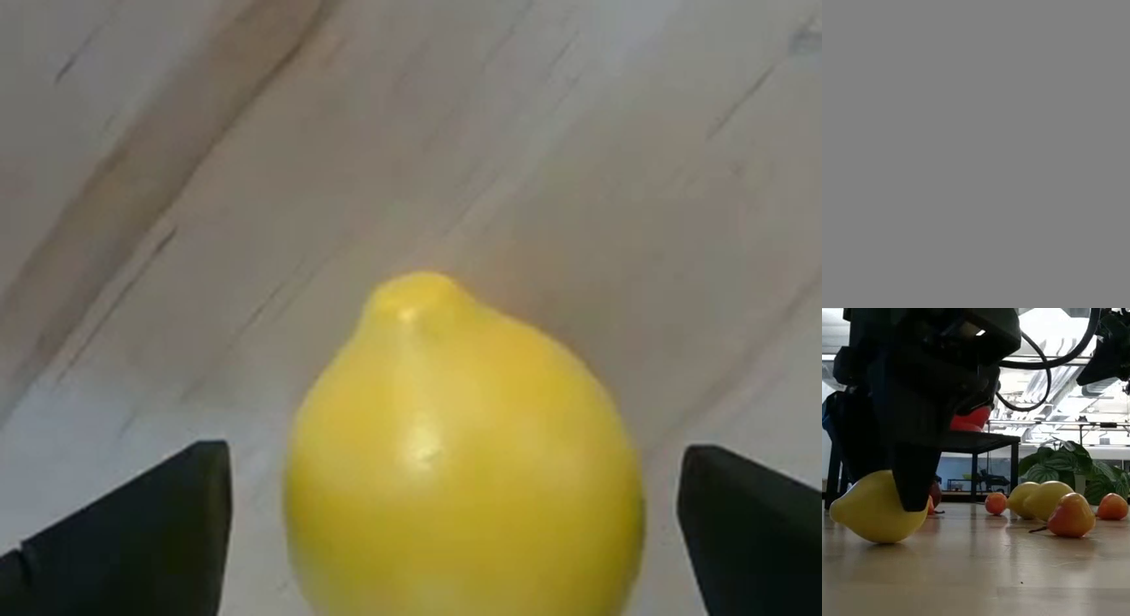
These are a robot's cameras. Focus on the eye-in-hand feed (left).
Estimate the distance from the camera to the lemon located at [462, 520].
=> around 0.087 meters
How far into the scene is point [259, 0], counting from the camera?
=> around 0.103 meters
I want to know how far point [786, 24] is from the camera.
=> around 0.113 meters
